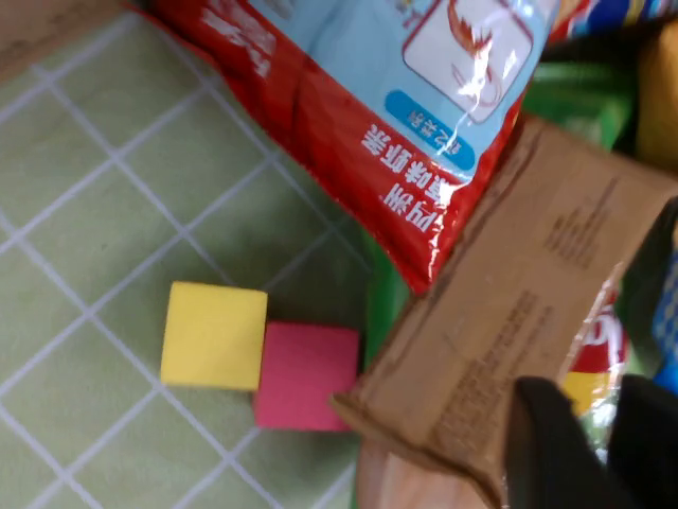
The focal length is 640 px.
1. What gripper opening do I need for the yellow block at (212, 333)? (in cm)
Side to side, the width of the yellow block at (212, 333) is about 3.5 centimetres.
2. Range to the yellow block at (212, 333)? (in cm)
The distance between the lens and the yellow block at (212, 333) is 23.1 centimetres.
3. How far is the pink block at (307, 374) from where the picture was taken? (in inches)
The distance between the lens and the pink block at (307, 374) is 9.3 inches.
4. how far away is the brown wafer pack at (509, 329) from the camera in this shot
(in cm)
The brown wafer pack at (509, 329) lies at roughly 20.2 centimetres from the camera.
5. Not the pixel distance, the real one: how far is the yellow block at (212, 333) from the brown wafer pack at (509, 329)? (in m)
Taking depth into account, the yellow block at (212, 333) and the brown wafer pack at (509, 329) are 0.103 metres apart.
